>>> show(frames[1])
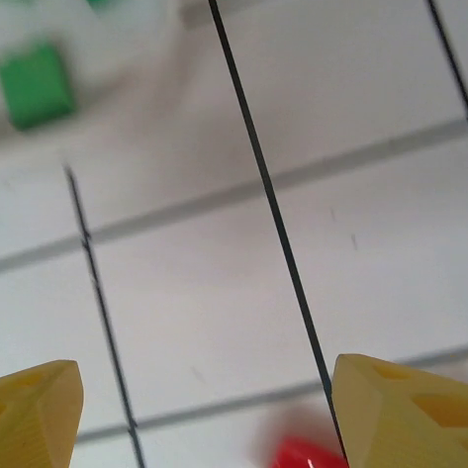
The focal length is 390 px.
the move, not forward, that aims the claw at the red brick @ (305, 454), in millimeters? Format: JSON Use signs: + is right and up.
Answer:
{"right_mm": 49, "up_mm": -101}
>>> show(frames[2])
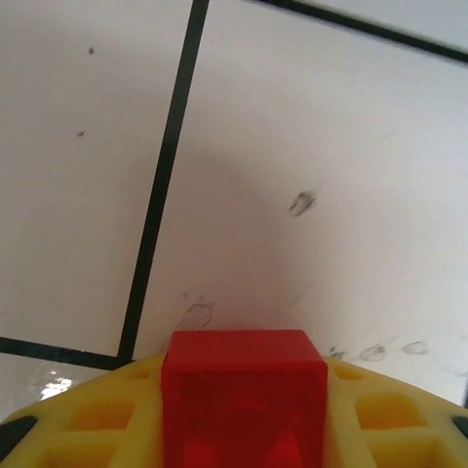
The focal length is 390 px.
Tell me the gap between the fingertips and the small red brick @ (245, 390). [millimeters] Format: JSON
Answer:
{"result_mm": 21}
